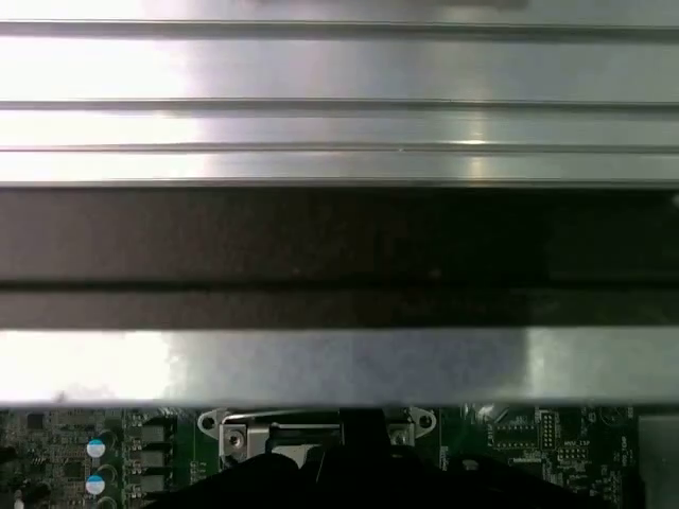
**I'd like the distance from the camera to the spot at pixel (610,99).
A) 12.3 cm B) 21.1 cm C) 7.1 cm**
B

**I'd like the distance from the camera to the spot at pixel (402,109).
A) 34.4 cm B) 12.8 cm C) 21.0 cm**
C

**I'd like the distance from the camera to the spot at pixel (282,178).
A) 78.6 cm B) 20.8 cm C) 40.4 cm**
B

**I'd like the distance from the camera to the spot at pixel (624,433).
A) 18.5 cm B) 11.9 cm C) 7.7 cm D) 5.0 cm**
A

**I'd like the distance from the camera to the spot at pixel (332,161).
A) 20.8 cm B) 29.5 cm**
A

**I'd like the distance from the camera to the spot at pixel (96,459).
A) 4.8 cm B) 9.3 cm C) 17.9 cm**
C

